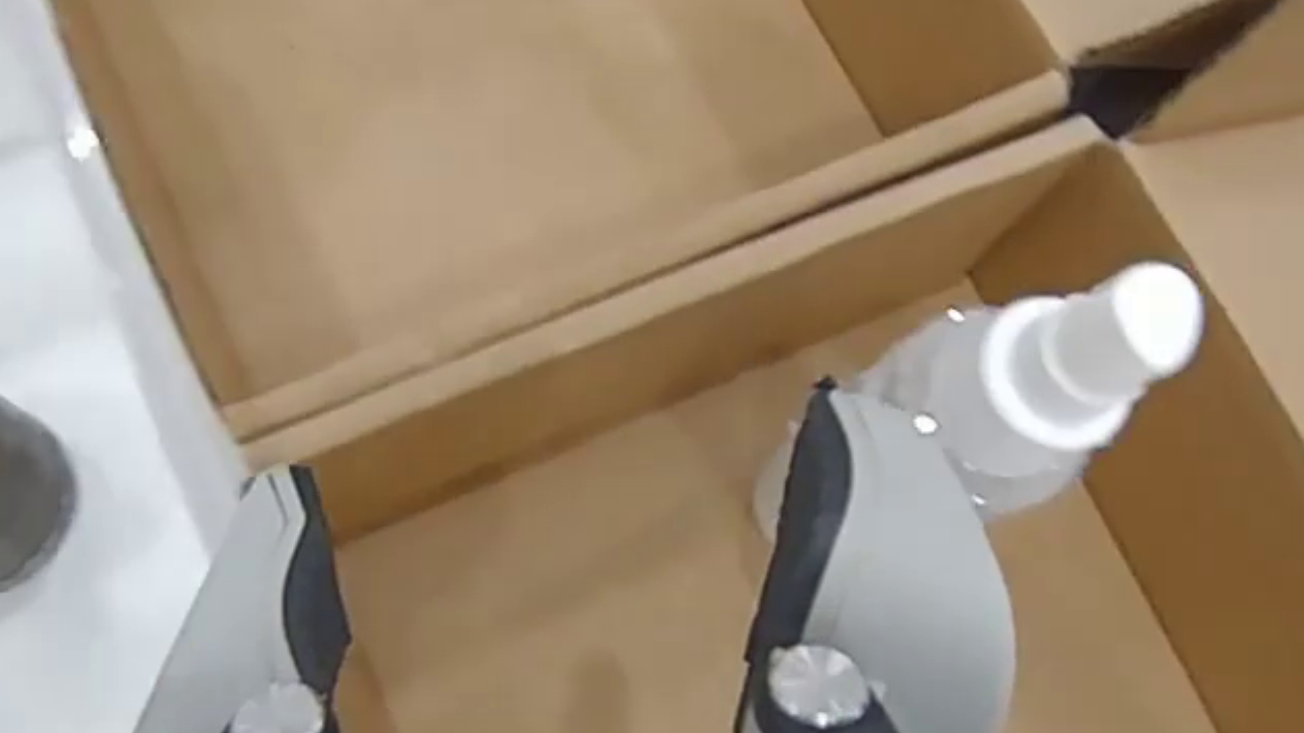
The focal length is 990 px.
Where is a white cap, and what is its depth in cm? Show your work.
Position in the image: (1075, 362)
Endpoints: (993, 395), (1204, 328)
Apparent size = sqrt((1204 - 993)^2 + (395 - 328)^2) = 221 px
Physical size: about 3.2 cm
Distance from the camera = focal length * physical size / apparent size = 990 * 3.2 / 221 = 14.3 cm
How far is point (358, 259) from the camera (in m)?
0.274
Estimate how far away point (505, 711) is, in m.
0.252
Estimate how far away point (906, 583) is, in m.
0.099
